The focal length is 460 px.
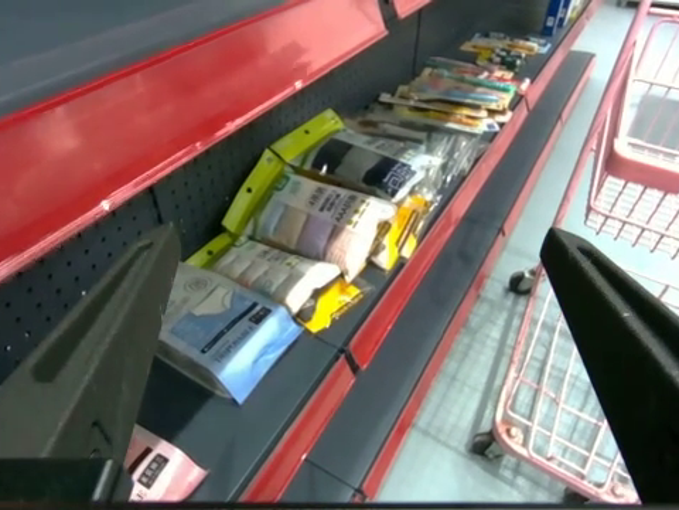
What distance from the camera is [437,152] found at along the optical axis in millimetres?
830

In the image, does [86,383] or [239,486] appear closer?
[86,383]

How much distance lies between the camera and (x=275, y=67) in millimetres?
224

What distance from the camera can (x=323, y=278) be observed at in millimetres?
619

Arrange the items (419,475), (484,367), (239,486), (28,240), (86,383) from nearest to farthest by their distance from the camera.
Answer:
1. (86,383)
2. (28,240)
3. (239,486)
4. (419,475)
5. (484,367)

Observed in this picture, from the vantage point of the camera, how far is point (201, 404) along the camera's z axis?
513 mm

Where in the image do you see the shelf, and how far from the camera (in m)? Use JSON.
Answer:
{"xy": [132, 128], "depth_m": 0.167}

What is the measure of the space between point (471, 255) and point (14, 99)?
121.9cm

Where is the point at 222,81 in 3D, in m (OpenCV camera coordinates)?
(-0.050, -0.074, 0.199)

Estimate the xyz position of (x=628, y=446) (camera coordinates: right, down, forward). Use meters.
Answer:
(0.058, 0.038, 0.093)

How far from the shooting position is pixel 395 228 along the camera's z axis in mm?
682

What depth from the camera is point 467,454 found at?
99.3 centimetres

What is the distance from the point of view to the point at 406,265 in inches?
27.27

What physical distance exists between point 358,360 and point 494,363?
682 millimetres

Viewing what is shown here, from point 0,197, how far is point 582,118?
92.45 inches

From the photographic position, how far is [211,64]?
0.193 metres

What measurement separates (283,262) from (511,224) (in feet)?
3.287

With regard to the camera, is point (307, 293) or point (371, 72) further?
point (371, 72)
